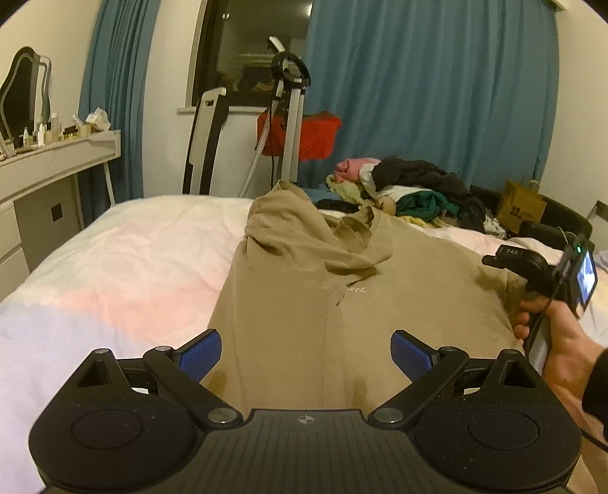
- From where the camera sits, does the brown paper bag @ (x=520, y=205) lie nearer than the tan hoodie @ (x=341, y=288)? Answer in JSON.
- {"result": false}
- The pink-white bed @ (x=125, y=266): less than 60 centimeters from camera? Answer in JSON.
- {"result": true}
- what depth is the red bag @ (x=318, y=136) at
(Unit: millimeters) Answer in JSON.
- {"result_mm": 1058}
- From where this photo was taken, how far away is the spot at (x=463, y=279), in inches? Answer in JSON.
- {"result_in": 15.2}
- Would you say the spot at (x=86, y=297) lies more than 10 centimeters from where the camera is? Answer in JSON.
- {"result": true}
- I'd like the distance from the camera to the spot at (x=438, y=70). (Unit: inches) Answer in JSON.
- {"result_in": 45.6}
